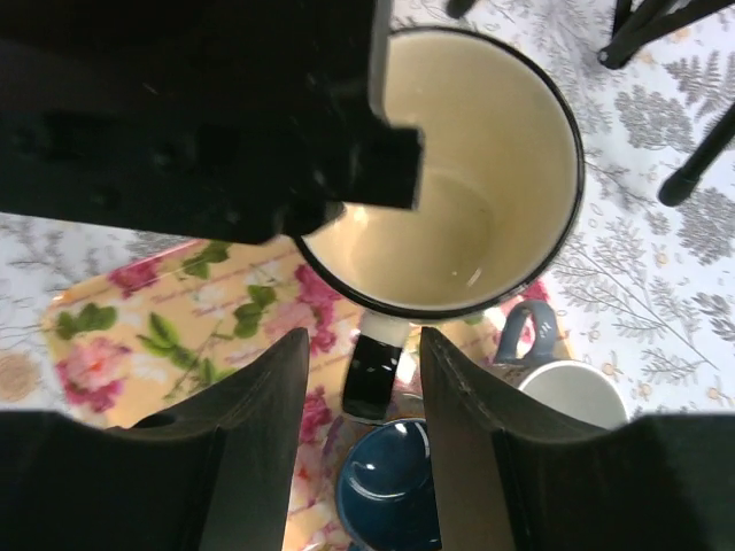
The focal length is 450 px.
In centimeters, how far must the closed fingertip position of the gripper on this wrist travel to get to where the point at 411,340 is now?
15.3

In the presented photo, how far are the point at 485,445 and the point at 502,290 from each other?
6.4 cm

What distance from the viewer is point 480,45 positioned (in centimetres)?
13.5

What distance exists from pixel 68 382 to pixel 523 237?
0.839 ft

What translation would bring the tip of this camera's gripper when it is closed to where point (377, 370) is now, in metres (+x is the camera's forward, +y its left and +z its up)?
(-0.020, -0.004, -0.006)

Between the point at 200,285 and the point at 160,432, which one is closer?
the point at 160,432

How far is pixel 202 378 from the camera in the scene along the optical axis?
27.6cm

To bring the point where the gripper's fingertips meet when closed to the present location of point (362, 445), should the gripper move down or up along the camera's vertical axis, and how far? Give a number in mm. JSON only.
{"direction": "down", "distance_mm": 81}

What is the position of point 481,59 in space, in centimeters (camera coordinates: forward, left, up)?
(13.8, -3.5, 6.8)

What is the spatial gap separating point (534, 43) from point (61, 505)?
1.303 ft

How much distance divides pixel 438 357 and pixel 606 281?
0.269m

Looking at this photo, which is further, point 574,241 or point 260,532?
point 574,241

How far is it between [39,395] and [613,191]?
0.412 m

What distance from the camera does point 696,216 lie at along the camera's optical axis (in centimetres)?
34.9

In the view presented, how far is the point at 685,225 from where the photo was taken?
34.6 centimetres

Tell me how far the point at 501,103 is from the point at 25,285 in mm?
286

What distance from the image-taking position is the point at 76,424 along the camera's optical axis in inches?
1.44

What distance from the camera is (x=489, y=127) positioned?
0.157 m

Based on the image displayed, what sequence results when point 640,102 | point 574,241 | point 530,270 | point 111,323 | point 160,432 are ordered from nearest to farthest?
point 160,432 → point 530,270 → point 111,323 → point 574,241 → point 640,102

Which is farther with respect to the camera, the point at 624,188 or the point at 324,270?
the point at 624,188

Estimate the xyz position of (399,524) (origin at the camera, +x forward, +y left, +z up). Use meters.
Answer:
(0.261, -0.018, -0.142)

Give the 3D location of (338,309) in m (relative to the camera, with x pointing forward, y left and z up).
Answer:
(0.293, 0.019, -0.019)

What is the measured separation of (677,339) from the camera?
0.335 metres

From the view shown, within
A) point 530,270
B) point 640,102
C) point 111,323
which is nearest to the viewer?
point 530,270

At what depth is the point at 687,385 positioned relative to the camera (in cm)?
33.2

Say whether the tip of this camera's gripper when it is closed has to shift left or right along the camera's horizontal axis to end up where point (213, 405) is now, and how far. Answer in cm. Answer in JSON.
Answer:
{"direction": "left", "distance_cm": 2.7}

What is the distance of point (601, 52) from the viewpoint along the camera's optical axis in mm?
326
